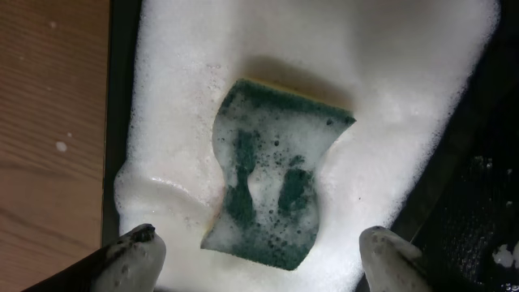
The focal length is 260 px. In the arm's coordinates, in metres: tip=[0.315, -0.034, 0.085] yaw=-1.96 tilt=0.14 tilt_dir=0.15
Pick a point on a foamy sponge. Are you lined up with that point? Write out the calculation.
Foamy sponge: pixel (276, 129)
Where the gripper would land: (267, 170)
Gap right in the image ≈ 0.004 m
Gap up in the image ≈ 0.025 m
Image right, in the arm's axes = (cos(yaw), sin(yaw)) = (cos(-1.96), sin(-1.96)) = (-0.379, -0.925)
Image up, in the arm's axes = (-sin(yaw), cos(yaw)) = (0.925, -0.379)
Move = gap right × image right + gap up × image up = 0.004 × (-0.379, -0.925) + 0.025 × (0.925, -0.379) = (0.022, -0.013) m
New position = tip + move = (0.315, -0.034) + (0.022, -0.013) = (0.337, -0.047) m
Distance to move = √(0.022² + (-0.013)²) = 0.026 m
Lined up (within 0.02 m)? 0.026 ≥ 0.02, so no
